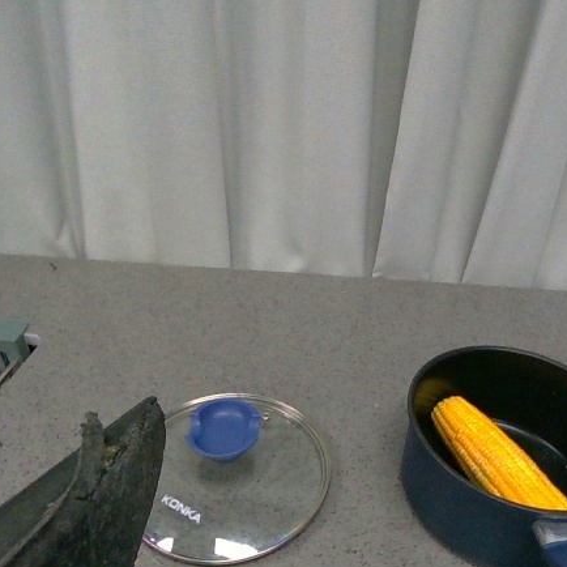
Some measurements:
<question>How much does the wrist need to advance for the fingertips to be even with the pot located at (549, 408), in inches? Number only.</question>
<answer>10.8</answer>
<question>Figure out whether the pot lies left or right of the hand.</question>
<answer>right</answer>
